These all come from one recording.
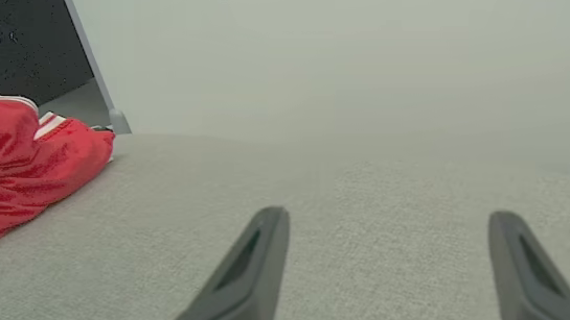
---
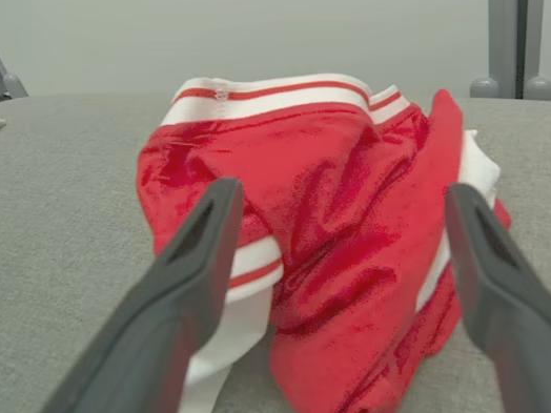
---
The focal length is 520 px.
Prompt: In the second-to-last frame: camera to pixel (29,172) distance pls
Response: I'd estimate 19.0 inches.

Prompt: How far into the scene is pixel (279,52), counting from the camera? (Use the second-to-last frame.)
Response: 34.0 inches.

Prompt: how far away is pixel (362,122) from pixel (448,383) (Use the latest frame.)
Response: roughly 4.4 inches

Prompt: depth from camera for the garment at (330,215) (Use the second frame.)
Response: I'd estimate 7.6 inches.

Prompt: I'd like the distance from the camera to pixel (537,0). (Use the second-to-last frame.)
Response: I'd say 22.8 inches.

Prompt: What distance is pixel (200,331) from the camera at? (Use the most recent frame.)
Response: The depth is 3.4 inches.

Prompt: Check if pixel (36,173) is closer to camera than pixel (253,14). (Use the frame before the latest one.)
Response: yes

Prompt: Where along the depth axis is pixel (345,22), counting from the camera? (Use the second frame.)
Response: Somewhere near 27.7 inches.

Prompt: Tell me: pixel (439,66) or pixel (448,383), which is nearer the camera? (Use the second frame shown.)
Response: Pixel (448,383) is closest.

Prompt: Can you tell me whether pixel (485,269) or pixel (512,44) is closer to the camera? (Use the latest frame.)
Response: Pixel (485,269), it seems.

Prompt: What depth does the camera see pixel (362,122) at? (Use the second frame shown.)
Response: I'd estimate 7.8 inches.

